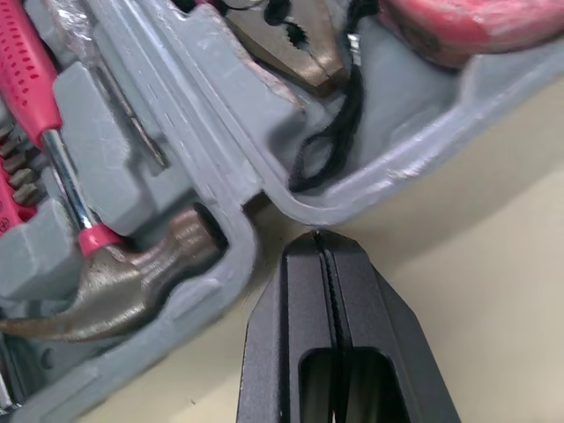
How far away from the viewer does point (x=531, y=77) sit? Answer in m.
Its depth is about 0.078 m.
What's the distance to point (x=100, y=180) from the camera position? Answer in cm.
The camera is 11.1 cm from point (x=100, y=180).
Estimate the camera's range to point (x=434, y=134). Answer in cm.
8.2 cm or so.
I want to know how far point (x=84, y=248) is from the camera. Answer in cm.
Depth: 10.7 cm.
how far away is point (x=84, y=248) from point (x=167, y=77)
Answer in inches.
The distance is about 2.3 in.
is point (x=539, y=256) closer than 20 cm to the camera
Yes
